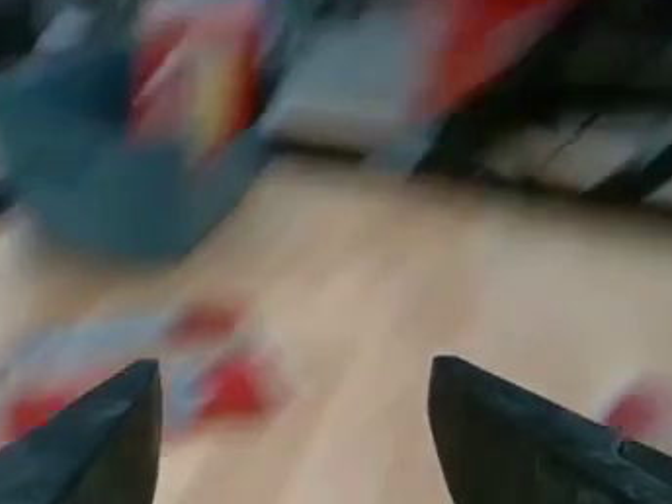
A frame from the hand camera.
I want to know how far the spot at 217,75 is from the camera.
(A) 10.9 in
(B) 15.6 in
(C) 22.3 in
(C) 22.3 in

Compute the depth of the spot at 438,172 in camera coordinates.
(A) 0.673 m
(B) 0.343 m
(A) 0.673 m

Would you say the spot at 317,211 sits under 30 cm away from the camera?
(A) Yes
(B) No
(B) No

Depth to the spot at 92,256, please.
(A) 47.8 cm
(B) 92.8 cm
(A) 47.8 cm

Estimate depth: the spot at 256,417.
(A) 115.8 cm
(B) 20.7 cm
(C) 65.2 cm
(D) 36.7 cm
(D) 36.7 cm

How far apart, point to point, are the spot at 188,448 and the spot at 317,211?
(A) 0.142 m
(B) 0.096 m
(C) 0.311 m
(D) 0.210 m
(C) 0.311 m

